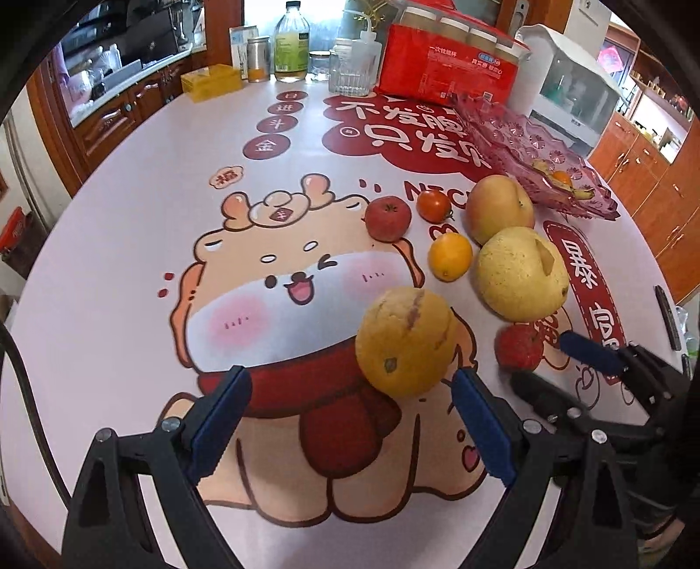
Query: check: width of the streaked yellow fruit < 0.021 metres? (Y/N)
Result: N
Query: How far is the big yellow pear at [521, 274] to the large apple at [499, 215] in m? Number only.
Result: 0.061
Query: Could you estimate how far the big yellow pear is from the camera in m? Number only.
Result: 0.137
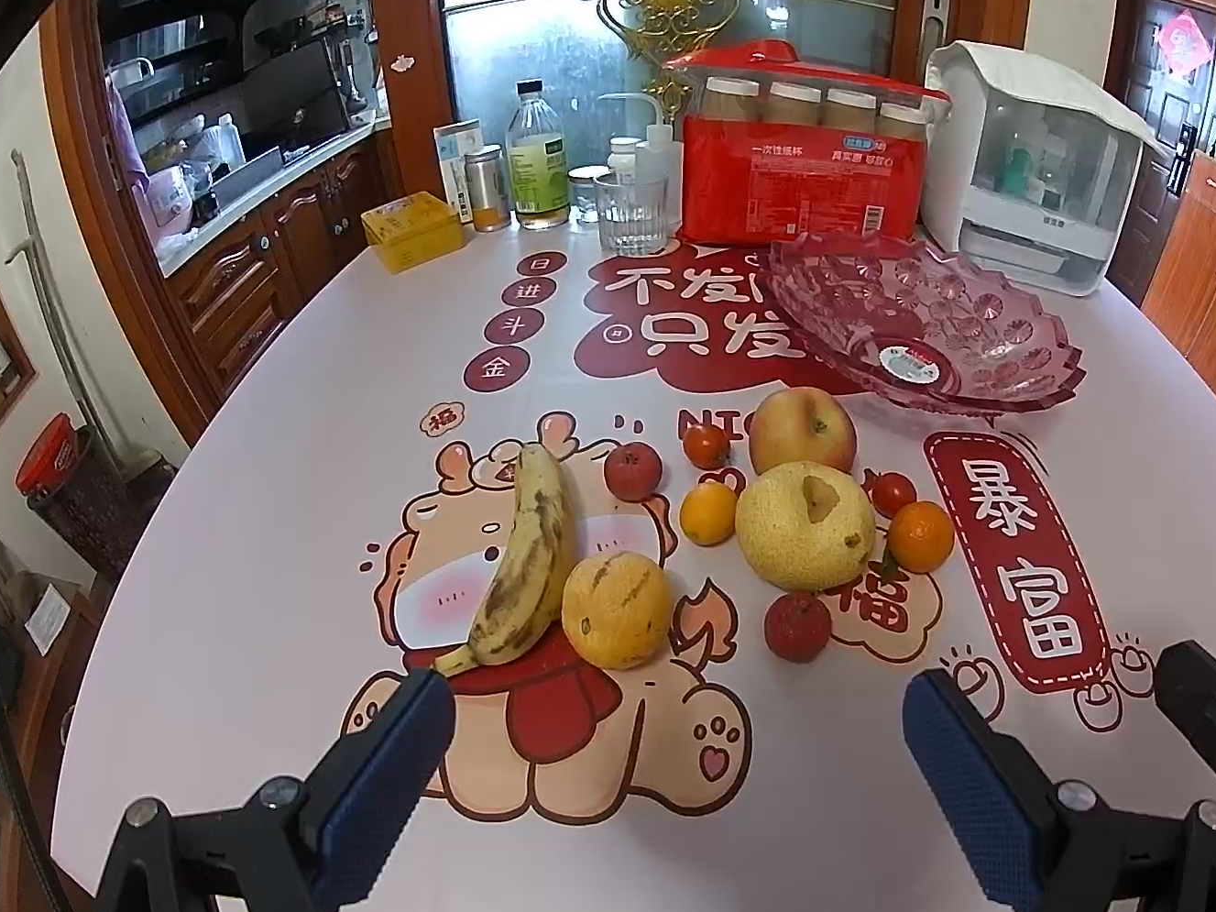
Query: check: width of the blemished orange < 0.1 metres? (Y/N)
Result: Y
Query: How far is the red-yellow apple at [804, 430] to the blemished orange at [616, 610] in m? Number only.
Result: 0.148
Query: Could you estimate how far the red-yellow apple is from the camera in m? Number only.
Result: 0.306
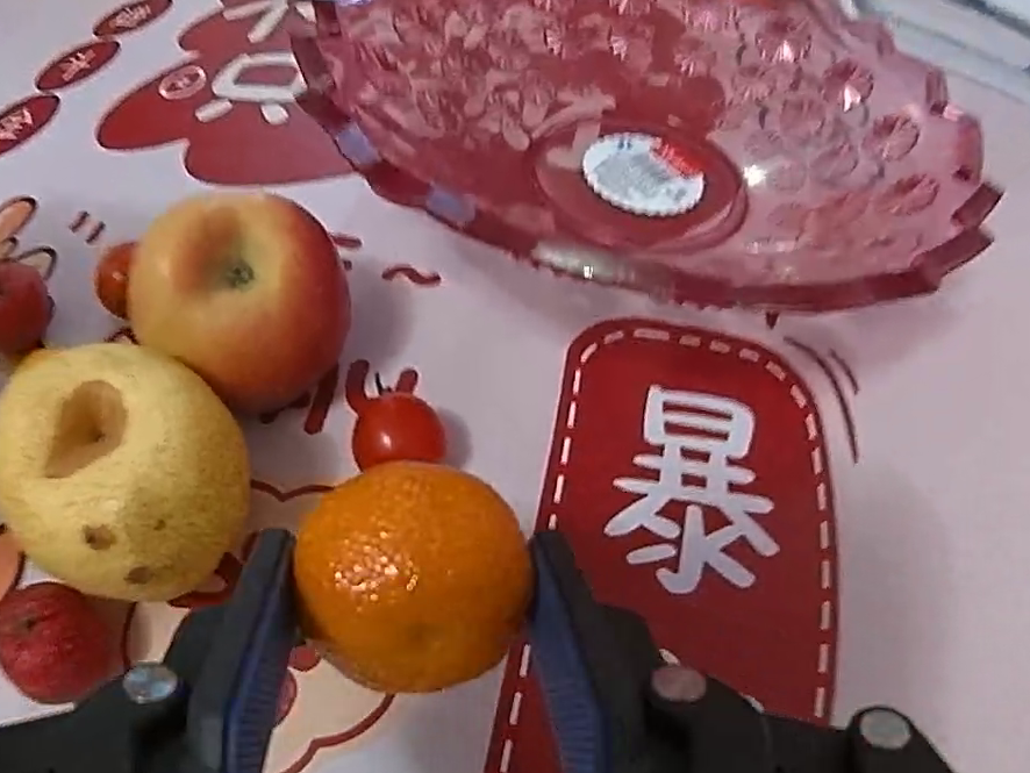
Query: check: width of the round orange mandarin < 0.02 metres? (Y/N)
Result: N
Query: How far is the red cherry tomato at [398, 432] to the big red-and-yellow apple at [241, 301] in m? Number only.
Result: 0.057
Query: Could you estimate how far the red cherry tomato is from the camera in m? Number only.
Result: 0.196
